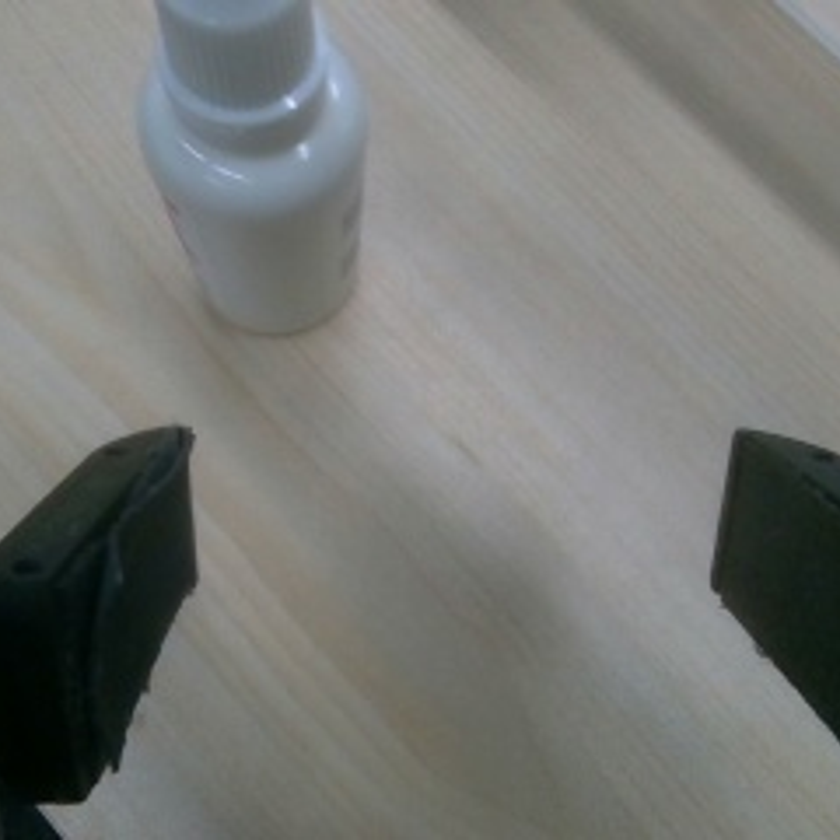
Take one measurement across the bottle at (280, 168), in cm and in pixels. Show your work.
True size ≈ 2.7 cm
Edges: (152, 168), (362, 168)
Apparent size = 362 - 152 = 210 px
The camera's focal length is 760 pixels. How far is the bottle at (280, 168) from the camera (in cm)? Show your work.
Depth = focal length * true size / apparent size = 760 * 2.7 / 210 = 9.8 cm
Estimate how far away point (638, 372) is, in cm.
14.8
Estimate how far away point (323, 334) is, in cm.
14.6
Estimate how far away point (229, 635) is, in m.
0.134
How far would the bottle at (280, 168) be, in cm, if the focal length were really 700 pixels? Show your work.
Depth = focal length * true size / apparent size = 700 * 2.7 / 210 = 9.0 cm
